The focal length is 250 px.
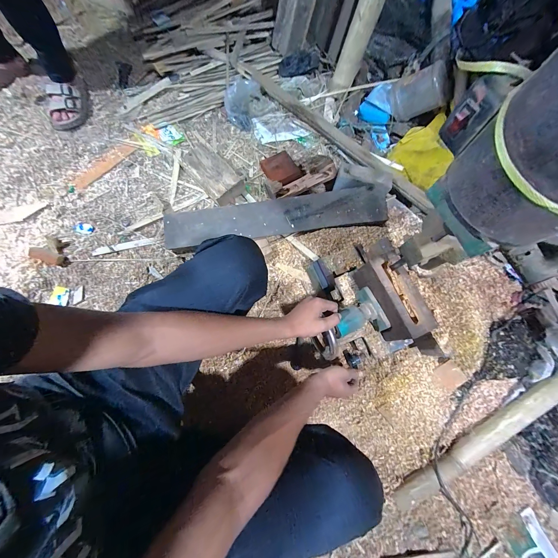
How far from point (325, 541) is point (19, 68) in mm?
1841

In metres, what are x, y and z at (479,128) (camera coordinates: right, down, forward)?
(0.190, -0.142, 0.237)

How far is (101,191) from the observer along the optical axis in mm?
938

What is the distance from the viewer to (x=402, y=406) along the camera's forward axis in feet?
2.177

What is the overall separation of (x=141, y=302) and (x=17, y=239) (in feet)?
2.661

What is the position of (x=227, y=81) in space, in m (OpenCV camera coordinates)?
(-0.216, -0.833, 1.052)

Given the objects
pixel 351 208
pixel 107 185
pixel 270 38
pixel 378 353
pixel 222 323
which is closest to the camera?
pixel 222 323

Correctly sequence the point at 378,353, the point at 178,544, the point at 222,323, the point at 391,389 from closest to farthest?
the point at 178,544 < the point at 222,323 < the point at 378,353 < the point at 391,389

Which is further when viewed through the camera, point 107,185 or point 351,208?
point 107,185

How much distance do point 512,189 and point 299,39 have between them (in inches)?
51.32

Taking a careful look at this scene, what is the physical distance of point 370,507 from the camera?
359mm

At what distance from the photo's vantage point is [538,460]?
661 millimetres

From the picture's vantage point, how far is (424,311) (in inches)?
19.63

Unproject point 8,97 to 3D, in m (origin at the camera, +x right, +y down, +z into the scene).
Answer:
(-1.104, -0.743, 1.020)

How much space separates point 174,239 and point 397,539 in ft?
3.485

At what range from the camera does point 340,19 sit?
103.7 centimetres

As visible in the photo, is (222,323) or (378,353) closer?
(222,323)

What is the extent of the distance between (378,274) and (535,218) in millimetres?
315

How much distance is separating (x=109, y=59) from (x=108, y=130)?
16.73 inches

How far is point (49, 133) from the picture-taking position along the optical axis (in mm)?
1004

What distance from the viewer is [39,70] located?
107.5cm

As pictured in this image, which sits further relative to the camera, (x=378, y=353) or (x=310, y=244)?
(x=310, y=244)

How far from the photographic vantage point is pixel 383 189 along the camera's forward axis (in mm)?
793
